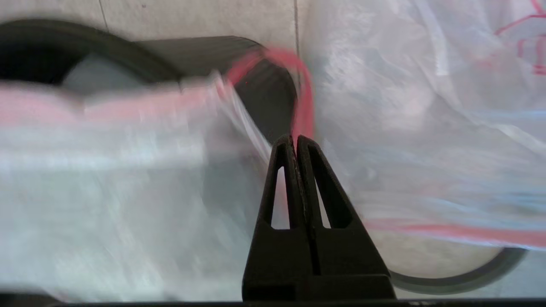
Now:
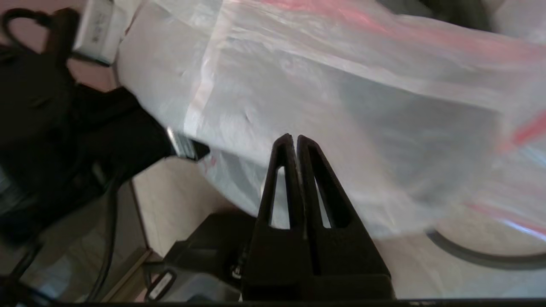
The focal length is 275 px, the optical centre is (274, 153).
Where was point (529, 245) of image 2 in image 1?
[475, 253]
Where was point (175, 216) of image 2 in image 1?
out of view
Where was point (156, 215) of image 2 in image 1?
out of view
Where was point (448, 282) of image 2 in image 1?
out of view
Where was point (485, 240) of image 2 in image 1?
[435, 262]
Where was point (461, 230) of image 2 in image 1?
[406, 258]
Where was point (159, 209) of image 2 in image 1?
out of view
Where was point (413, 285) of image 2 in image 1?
out of view
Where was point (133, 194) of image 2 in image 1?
out of view
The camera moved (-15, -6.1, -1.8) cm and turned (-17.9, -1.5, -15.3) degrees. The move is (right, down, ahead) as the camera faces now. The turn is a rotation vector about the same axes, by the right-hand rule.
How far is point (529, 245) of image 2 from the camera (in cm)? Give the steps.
In image 1: (475, 253)
Lens distortion: small
With the camera's turn undone = (475, 253) rotated by (17.9, 1.5, 15.3) degrees = (448, 211)
Shift in x = 448 − 529 = -81 px
Pixels from centre = 448 − 274 = 174 px
Depth = (focal length × move right − pixels from centre × move ahead) ÷ shift = (275 × (-15) − 174 × (-1.8)) ÷ (-81) = (-4125 − (-313.2)) ÷ (-81) = -3811.8 ÷ (-81) = 47.1 cm
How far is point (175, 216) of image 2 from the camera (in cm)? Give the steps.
In image 1: out of view, so can't triangulate
Depth by eye ≈ 86.1 cm
